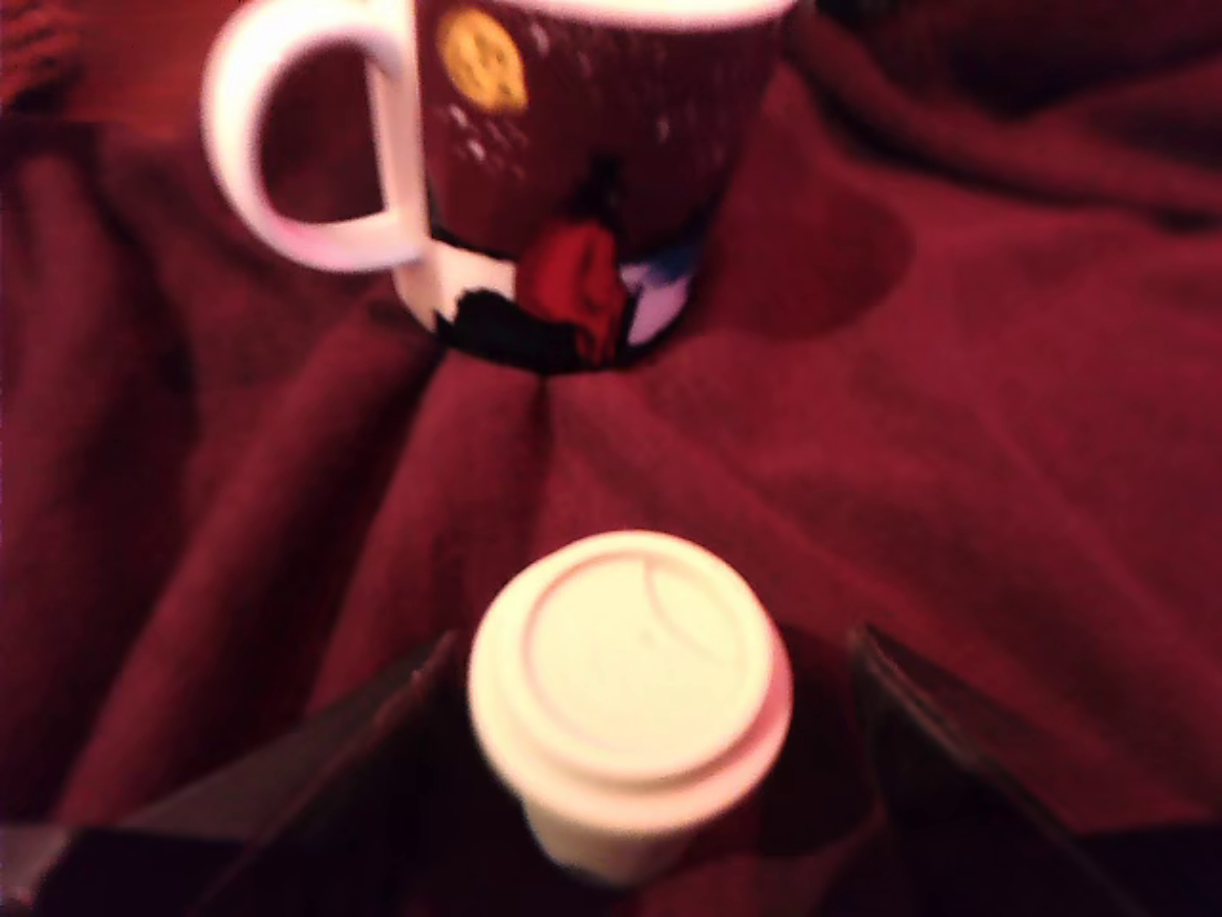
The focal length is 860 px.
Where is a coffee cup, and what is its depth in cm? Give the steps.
Pixel: (631, 679)
Edge pixels: (500, 777), (767, 613)
Apparent size = sqrt((767 - 500)^2 + (777 - 613)^2) = 313 px
Actual size ≈ 3.4 cm
Depth = focal length * actual size / apparent size = 860 * 3.4 / 313 = 9.3 cm
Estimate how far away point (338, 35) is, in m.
0.140
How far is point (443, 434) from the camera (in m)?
0.158
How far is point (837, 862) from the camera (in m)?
0.120
